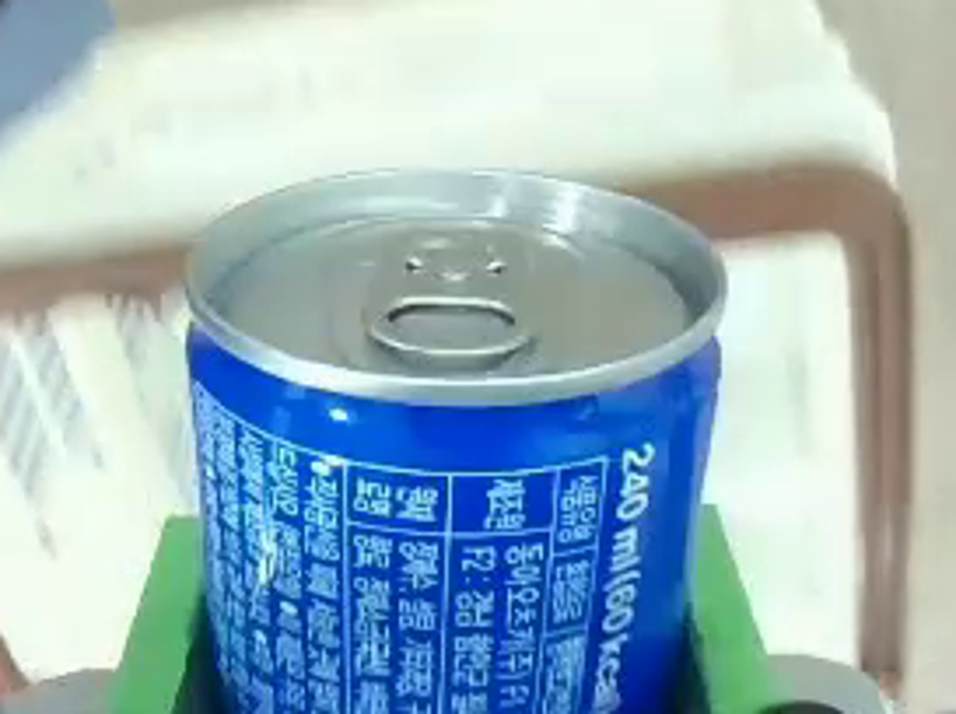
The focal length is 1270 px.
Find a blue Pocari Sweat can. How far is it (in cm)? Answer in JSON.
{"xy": [449, 365], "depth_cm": 10.5}
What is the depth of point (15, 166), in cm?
35.4
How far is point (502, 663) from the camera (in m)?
0.108
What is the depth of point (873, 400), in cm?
23.7
